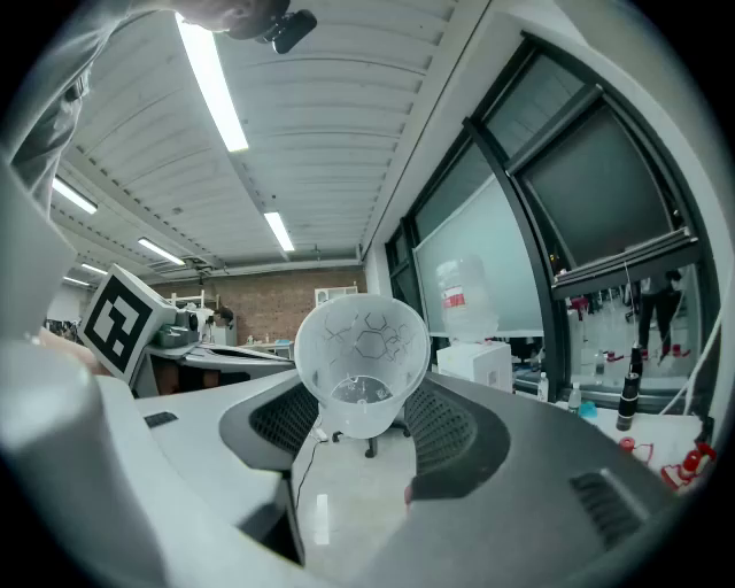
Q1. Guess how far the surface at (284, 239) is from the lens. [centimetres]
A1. It's roughly 269.2 centimetres from the lens.

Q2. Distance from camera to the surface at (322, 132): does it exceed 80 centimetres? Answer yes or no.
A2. yes

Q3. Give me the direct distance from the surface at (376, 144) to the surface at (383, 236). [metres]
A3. roughly 1.767 metres

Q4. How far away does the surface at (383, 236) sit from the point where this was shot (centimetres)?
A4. I'd estimate 326.6 centimetres.

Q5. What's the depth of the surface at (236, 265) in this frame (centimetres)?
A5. It's 376.0 centimetres away.

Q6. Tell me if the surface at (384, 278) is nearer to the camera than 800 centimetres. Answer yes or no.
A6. yes

